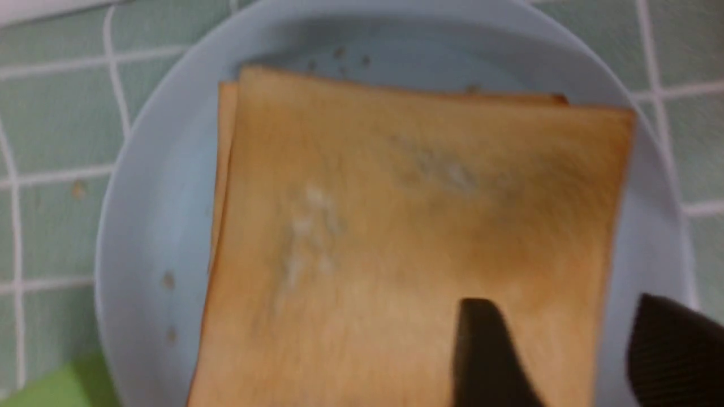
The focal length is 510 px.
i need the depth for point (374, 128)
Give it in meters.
Around 0.153 m.
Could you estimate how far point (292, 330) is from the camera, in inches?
5.8 in, roughly.
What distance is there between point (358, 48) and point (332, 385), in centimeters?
About 12.2 cm.
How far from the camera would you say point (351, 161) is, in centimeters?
Depth: 15.3 cm.
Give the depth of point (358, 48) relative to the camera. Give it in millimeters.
Roughly 195 mm.
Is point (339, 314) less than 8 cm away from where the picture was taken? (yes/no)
No
